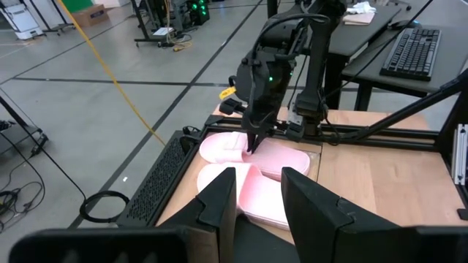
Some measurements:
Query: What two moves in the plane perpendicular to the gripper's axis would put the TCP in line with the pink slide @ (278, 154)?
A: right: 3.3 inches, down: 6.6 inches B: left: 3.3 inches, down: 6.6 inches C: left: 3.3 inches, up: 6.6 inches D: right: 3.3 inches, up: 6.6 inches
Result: A
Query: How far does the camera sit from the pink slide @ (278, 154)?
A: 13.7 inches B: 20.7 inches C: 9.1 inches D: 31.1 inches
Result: B
